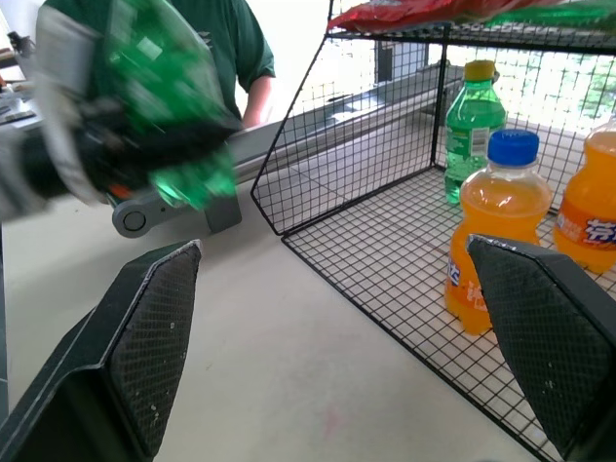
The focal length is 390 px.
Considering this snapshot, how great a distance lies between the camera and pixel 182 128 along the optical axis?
0.755 feet

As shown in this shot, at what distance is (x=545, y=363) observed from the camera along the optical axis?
0.236 ft

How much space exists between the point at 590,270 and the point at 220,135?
346 mm

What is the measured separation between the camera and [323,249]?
1.387ft

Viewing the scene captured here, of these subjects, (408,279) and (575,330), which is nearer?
(575,330)

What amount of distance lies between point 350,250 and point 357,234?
31mm

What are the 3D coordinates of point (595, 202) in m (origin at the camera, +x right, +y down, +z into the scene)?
(0.231, -0.023, 0.309)

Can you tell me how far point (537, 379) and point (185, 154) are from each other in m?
0.218

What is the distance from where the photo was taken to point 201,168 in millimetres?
250

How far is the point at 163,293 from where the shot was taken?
0.075 meters

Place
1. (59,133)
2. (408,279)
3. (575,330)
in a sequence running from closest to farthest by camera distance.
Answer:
1. (575,330)
2. (59,133)
3. (408,279)

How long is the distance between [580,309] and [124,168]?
0.788 feet

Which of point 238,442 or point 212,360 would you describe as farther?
point 212,360

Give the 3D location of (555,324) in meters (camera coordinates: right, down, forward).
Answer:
(0.044, 0.017, 0.069)

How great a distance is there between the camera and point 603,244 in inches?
12.53

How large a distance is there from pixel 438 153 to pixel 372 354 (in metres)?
0.381

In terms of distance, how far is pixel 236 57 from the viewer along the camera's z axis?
3.239 feet

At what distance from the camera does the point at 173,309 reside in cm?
7.8

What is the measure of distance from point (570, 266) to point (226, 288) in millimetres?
341

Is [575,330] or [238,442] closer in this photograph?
[575,330]

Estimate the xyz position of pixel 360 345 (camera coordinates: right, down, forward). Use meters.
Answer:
(0.042, 0.092, 0.311)

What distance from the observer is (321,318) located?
0.338 metres

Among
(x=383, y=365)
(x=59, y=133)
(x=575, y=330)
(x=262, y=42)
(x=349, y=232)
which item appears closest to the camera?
(x=575, y=330)
